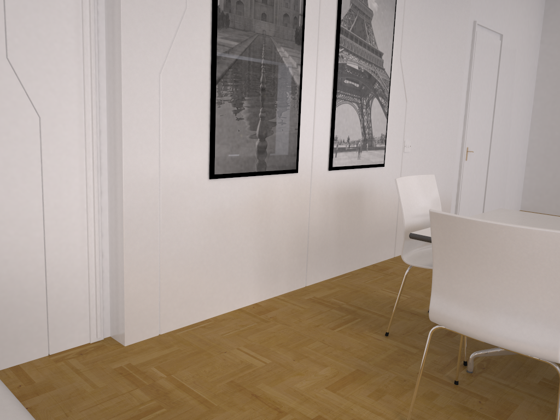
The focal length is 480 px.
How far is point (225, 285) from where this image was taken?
309 centimetres

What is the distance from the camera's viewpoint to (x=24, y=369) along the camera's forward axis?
2.34 m

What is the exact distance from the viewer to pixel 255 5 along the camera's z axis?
9.60 feet

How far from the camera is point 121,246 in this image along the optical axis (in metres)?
2.55

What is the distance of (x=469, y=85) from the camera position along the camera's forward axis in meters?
5.63

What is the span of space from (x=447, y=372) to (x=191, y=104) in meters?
1.97

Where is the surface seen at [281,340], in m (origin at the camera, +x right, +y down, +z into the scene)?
(0.01, 0.80, 2.76)

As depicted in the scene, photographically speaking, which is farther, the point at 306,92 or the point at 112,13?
the point at 306,92

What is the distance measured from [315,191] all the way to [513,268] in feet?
6.74

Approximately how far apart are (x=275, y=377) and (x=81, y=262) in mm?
1168

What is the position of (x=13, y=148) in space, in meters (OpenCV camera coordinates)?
(-1.23, -0.24, 2.23)

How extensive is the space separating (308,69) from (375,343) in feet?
6.12

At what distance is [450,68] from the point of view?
16.2 feet

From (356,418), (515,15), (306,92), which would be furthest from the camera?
(515,15)

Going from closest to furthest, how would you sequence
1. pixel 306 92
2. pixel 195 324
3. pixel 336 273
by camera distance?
pixel 195 324
pixel 306 92
pixel 336 273

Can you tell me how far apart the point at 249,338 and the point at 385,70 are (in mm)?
2488

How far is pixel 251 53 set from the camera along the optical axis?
2955 mm

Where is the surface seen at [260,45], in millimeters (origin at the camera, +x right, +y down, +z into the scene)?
(-123, -953, 2998)

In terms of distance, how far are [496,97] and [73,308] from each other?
568cm

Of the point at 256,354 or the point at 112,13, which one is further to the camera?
the point at 256,354

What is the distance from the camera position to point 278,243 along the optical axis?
340cm

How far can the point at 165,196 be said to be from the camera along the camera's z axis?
2673 millimetres

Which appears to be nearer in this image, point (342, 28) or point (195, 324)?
point (195, 324)
